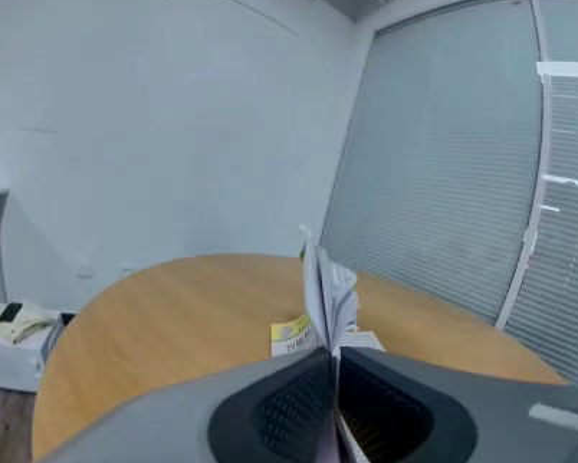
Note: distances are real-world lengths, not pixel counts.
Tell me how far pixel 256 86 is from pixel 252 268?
1255 millimetres

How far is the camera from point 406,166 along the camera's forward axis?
97.0cm

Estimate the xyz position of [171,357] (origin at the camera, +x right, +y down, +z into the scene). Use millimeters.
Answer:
(-145, 145, 228)

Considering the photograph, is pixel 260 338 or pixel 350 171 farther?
pixel 350 171

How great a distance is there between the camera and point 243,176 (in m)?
1.395

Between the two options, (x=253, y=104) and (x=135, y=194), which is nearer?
(x=135, y=194)

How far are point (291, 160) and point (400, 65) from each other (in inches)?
38.08

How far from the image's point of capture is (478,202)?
25.63 inches

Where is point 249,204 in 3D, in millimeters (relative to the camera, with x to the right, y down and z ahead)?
(-260, -174, 1440)

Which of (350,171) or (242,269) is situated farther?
(350,171)

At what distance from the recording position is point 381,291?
640 millimetres

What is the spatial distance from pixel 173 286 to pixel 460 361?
58.0 cm

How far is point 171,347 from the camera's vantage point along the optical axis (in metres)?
0.246

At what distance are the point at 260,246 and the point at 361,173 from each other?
2.709ft

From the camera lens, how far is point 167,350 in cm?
23.8

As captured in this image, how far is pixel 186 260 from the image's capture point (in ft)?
1.913

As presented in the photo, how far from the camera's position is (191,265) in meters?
0.560
